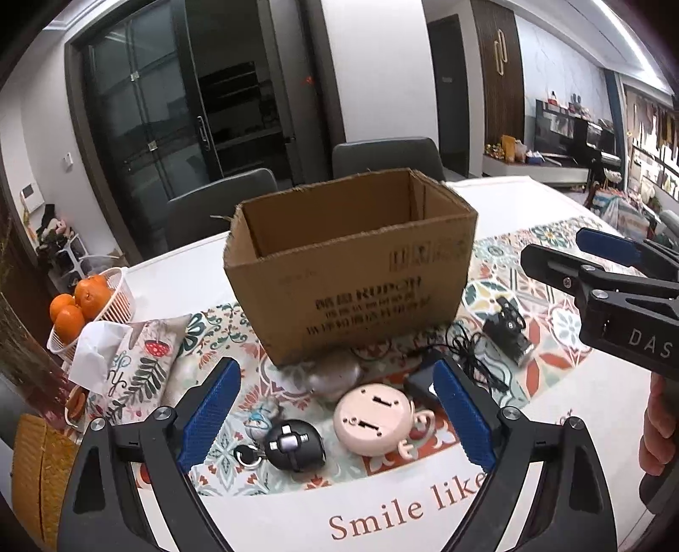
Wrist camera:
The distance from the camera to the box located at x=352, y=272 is 22 cm.
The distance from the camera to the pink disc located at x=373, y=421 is 19 cm.
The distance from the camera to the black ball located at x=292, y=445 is 19 cm.
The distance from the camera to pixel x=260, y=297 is 21 cm.
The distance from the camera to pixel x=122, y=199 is 117 cm.
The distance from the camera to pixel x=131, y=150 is 102 cm.
